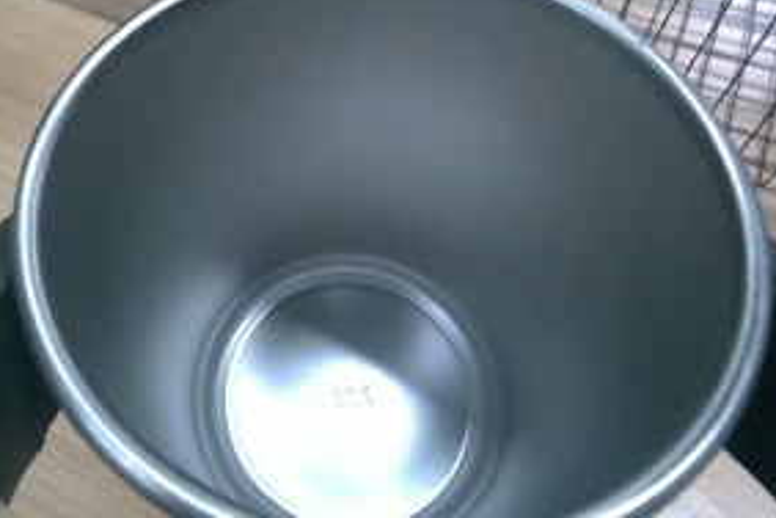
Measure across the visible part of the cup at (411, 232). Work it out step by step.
True size ≈ 8.1 cm
Edge pixels: (15, 232), (763, 232)
Size in pixels = 763 - 15 = 748 px
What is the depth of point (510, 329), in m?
0.100
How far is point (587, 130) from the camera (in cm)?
8.6
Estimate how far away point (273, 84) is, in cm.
9.6
